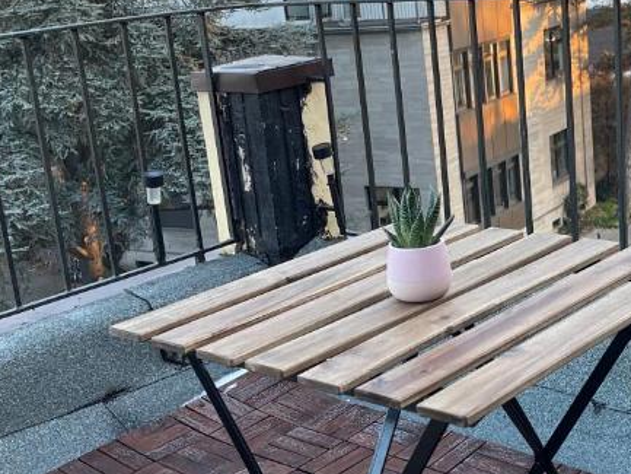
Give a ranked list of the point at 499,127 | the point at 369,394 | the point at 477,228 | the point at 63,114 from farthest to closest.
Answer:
the point at 499,127, the point at 63,114, the point at 477,228, the point at 369,394

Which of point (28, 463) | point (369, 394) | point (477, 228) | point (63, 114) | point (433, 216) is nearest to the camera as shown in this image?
point (369, 394)

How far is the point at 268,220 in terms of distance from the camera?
12.3 feet

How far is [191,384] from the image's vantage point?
366 centimetres

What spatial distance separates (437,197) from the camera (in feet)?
6.37

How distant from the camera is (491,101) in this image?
21443 mm

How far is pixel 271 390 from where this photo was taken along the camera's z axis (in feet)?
12.0

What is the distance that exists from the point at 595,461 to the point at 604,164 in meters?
25.6

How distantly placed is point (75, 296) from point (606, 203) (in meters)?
22.5

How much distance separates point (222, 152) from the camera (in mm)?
3880

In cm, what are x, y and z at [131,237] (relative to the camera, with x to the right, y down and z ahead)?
(-318, 1, 1906)

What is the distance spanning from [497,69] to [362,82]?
17.2m

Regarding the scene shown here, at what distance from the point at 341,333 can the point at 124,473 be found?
5.20 feet

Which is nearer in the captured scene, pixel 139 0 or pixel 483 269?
pixel 483 269

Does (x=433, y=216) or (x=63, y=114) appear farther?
(x=63, y=114)

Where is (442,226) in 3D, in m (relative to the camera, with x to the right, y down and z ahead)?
(0.25, -0.02, 2.05)

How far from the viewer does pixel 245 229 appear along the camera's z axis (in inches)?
154

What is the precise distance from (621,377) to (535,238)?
0.72 m

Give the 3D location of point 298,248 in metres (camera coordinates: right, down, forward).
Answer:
(-0.06, 0.04, 3.83)

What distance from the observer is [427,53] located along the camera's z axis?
4.17 m

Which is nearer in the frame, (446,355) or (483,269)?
(446,355)

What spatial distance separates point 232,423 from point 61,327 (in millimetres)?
1554

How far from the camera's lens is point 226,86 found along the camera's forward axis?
12.2 feet
